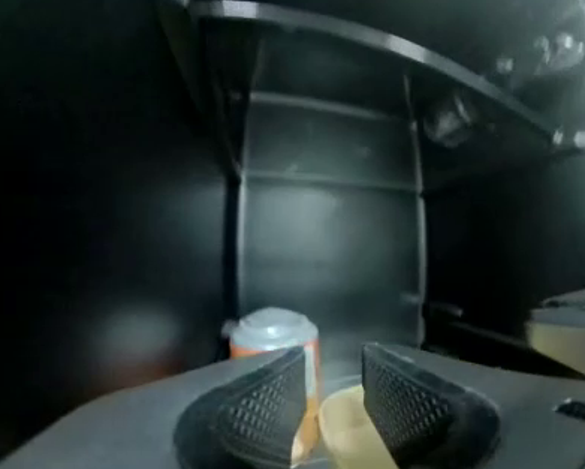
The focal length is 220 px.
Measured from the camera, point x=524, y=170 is 0.171 m away.
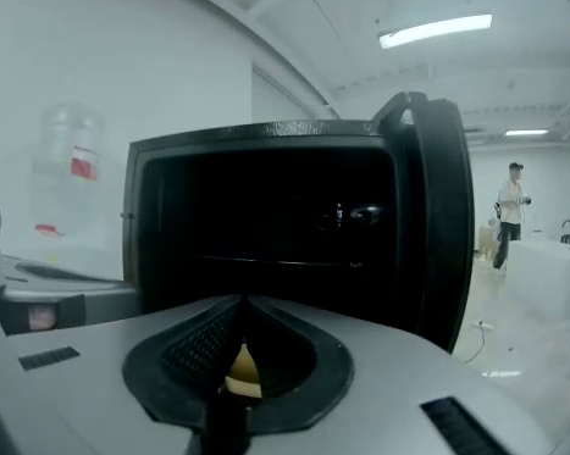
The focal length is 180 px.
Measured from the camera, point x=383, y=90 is 2.049 m away.
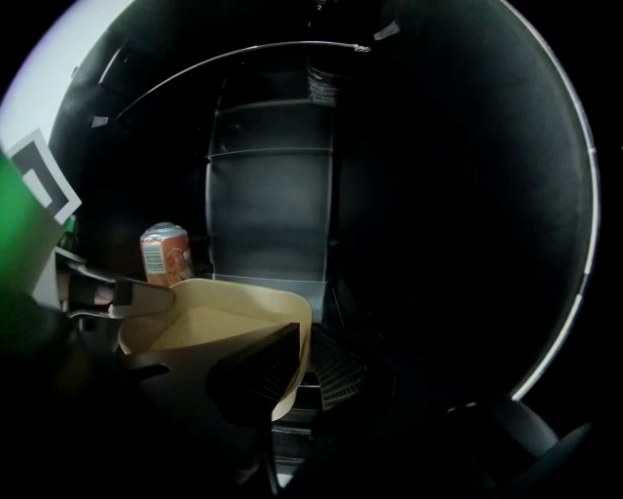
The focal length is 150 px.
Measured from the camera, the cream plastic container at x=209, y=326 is 0.137 m away.
